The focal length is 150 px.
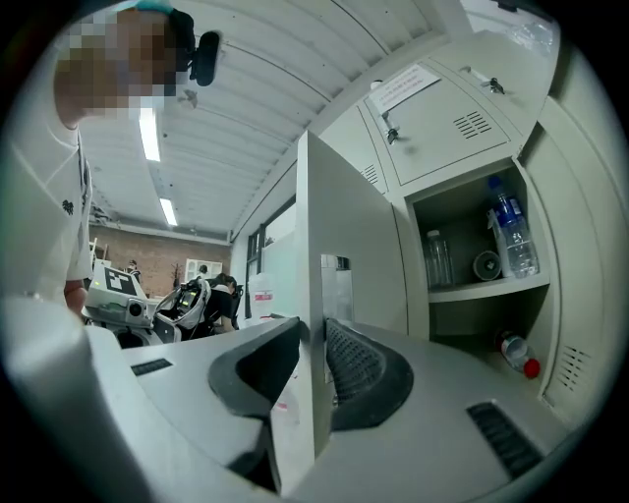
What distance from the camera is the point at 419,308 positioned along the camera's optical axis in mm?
240

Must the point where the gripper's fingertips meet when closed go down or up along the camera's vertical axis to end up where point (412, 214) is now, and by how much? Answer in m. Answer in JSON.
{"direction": "up", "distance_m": 0.128}

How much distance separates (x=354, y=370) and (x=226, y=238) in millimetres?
4982

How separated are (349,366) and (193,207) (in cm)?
399.4

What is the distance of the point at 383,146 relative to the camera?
339 millimetres

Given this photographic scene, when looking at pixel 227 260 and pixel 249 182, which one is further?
pixel 227 260

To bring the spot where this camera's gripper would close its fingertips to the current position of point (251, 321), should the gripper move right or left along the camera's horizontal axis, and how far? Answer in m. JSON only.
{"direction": "left", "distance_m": 0.674}

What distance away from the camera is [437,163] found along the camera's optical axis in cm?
23.2

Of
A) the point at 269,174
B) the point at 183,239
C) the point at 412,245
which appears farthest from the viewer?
the point at 183,239

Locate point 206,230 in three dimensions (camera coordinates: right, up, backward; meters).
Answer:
(-3.250, 0.557, -3.892)

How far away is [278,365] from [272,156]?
91.54 inches

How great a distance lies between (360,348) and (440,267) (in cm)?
48.5

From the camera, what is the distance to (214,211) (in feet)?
10.022

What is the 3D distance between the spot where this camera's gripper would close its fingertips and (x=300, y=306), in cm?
1.1

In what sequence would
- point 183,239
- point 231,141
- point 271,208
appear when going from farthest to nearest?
point 183,239 → point 271,208 → point 231,141

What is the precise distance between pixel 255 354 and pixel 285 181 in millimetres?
2290

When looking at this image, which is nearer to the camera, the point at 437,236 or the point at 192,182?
the point at 437,236

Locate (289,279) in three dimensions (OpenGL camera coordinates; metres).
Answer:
(-0.374, -0.456, -2.157)

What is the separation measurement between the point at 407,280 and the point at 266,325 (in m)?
0.282

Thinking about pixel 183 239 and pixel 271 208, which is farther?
pixel 183 239

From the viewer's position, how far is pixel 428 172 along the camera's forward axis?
25.0cm

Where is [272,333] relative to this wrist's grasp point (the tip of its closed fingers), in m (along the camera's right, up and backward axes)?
(-0.018, 0.001, 0.025)

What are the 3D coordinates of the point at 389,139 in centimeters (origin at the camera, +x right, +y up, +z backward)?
(18.2, 26.5, -29.1)

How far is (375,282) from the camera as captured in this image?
0.167m

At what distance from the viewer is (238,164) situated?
190.5 cm

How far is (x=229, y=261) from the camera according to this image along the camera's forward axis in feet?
13.830

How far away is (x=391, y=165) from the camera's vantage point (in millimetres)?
321
